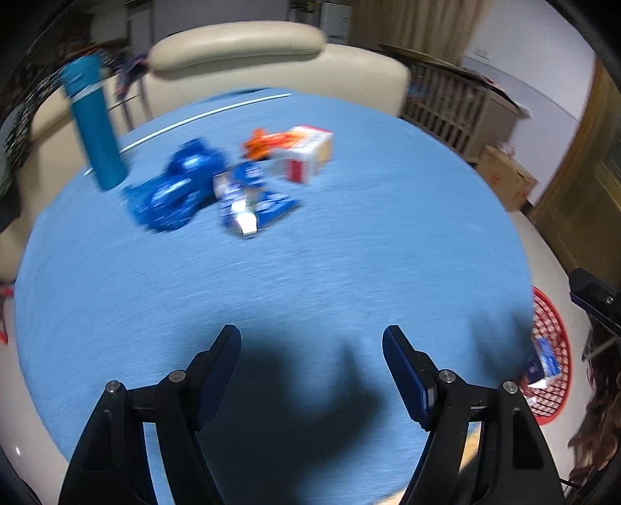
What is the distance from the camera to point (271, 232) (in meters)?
0.228

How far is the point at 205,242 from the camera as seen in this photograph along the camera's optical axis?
21.4 cm

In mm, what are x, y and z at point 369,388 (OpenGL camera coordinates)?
(42, -86, -150)

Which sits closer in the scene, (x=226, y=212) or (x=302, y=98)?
(x=226, y=212)

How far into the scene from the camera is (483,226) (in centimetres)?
27.5

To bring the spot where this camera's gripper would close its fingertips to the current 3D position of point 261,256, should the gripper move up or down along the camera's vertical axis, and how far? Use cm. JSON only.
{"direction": "up", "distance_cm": 4.4}

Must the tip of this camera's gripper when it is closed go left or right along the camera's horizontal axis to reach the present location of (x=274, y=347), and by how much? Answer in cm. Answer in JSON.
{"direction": "left", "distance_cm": 2.5}

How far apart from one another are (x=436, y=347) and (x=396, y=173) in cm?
25.9

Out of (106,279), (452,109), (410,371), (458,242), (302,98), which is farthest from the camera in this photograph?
(452,109)

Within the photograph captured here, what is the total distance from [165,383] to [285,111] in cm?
55.8

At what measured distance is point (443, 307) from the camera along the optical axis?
193 millimetres

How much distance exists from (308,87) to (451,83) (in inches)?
61.34

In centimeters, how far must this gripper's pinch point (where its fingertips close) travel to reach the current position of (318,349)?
4.3

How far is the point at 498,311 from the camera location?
19.3cm

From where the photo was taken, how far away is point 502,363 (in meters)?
0.159

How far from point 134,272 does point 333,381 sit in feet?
0.664

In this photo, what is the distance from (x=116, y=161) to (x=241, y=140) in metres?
0.215

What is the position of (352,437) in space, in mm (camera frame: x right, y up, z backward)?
(29, -113, -128)

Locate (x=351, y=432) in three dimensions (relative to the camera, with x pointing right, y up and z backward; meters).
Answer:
(0.028, -0.110, -0.130)

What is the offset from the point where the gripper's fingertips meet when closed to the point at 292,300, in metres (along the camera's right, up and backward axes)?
(-0.013, 0.008, -0.056)

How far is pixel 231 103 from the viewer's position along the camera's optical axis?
48.9 cm

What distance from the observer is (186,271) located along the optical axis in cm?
19.4

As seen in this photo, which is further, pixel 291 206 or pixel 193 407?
pixel 291 206

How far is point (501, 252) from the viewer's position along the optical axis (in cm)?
24.8

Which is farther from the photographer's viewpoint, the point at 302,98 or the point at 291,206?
the point at 302,98

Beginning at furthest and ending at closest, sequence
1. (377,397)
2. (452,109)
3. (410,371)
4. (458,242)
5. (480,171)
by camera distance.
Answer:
1. (480,171)
2. (452,109)
3. (458,242)
4. (377,397)
5. (410,371)

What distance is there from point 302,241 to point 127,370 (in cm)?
19.4
